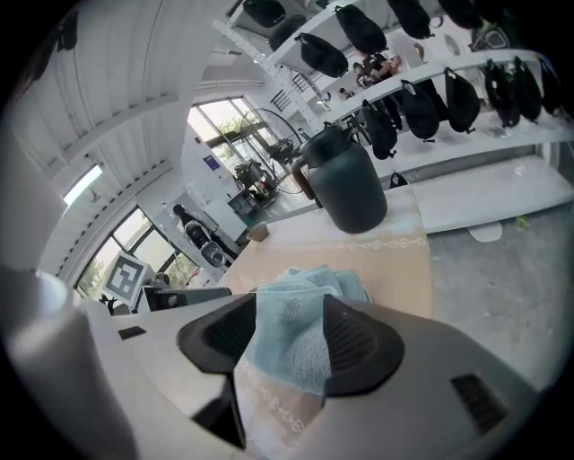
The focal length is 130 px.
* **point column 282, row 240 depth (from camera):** 0.5 m
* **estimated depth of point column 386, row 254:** 0.2 m
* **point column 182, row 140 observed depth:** 2.0 m
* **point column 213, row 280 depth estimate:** 2.3 m
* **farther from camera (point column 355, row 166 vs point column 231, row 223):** Point column 231, row 223
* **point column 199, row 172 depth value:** 3.0 m
